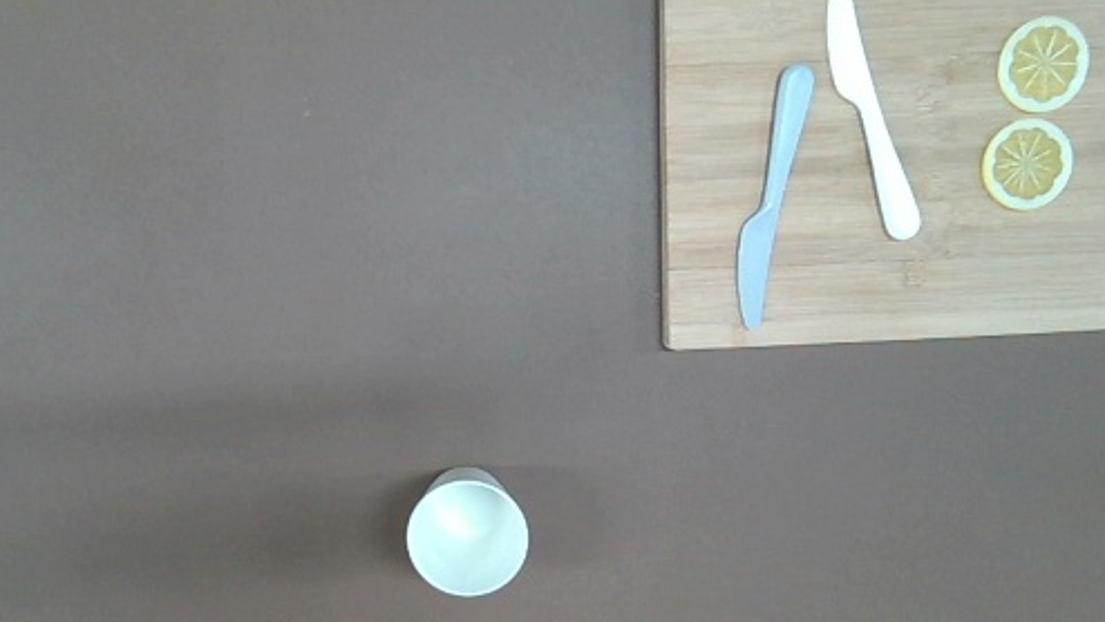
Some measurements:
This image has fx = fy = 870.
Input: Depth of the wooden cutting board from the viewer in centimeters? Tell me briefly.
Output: Approximately 59.4 centimetres.
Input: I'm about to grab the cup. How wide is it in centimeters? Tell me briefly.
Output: Roughly 7.6 centimetres.
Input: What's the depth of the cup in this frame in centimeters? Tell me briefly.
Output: Roughly 56.6 centimetres.
